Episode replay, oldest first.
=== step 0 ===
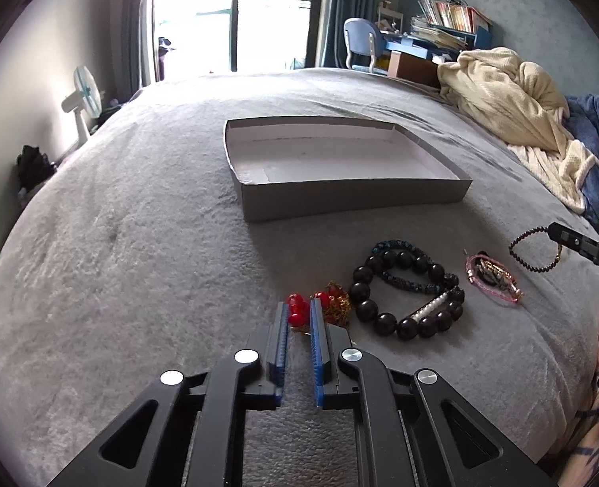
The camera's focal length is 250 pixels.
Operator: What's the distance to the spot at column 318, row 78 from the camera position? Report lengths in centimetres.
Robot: 80.2 cm.
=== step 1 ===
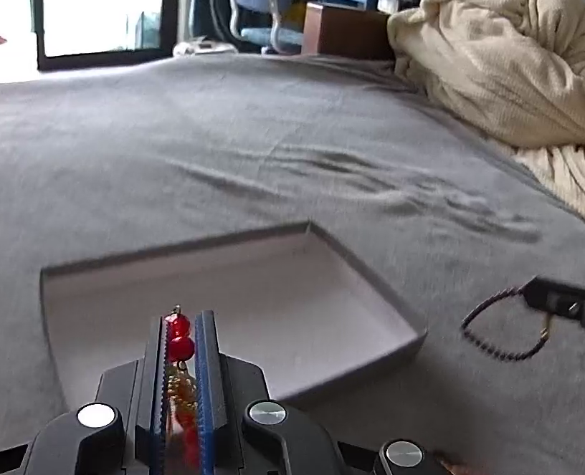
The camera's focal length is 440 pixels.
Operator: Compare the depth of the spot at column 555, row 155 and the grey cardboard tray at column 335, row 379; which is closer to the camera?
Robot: The grey cardboard tray at column 335, row 379.
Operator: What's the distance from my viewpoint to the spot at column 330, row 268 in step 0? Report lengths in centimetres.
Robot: 17.7 cm.
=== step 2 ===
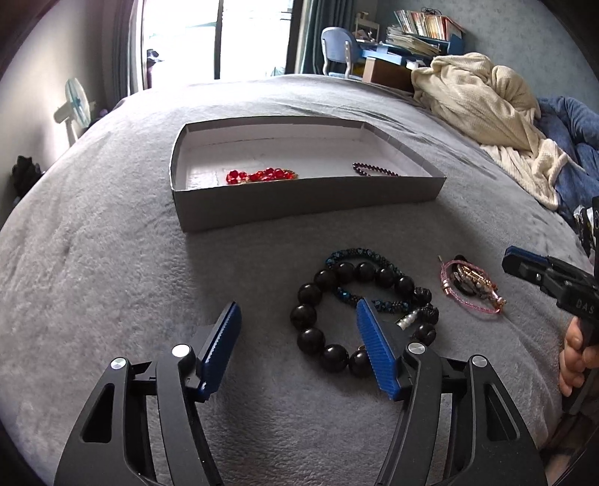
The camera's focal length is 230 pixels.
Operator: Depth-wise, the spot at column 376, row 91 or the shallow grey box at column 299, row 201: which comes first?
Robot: The shallow grey box at column 299, row 201.
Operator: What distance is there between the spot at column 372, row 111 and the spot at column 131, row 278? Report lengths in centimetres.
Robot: 68.3 cm.
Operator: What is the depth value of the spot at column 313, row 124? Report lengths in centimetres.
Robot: 31.9 cm.
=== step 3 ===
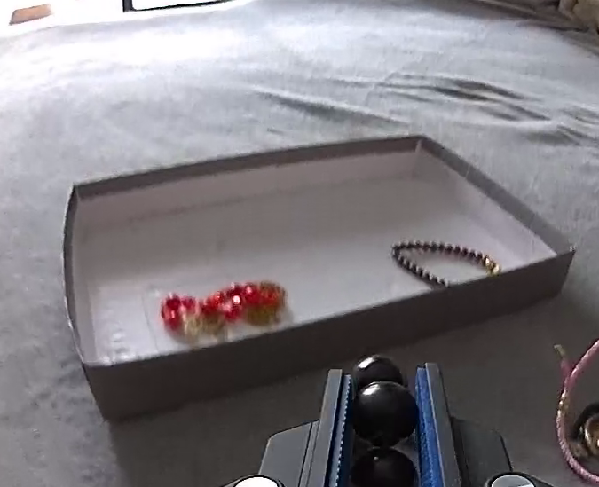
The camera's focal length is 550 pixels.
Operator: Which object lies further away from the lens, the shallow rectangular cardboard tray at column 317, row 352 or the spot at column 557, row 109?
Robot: The spot at column 557, row 109.
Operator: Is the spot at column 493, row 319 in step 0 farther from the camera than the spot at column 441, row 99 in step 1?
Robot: Nope.
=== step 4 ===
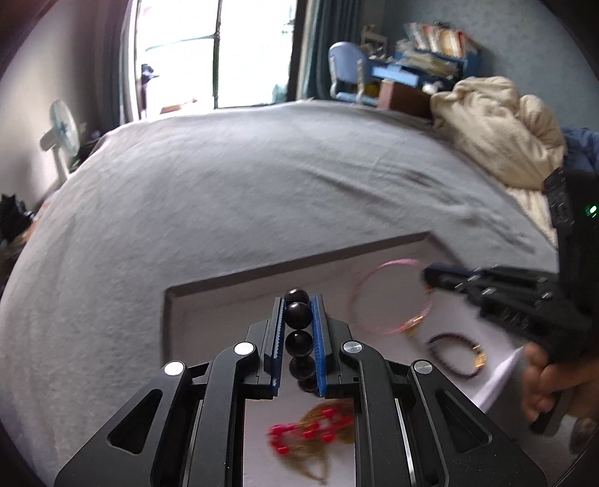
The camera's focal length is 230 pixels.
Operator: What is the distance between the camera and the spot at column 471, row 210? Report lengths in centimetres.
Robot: 38.4 cm.
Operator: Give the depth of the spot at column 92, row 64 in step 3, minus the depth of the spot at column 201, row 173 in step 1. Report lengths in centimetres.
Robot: 12.3 cm.
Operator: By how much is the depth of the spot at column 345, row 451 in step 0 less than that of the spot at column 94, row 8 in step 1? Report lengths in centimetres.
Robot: 213.4 cm.
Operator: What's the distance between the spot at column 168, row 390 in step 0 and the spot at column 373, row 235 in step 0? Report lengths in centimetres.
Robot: 19.2 cm.
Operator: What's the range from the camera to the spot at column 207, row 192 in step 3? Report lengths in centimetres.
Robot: 40.5 cm.
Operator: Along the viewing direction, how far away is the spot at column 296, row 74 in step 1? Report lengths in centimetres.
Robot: 114.3 cm.
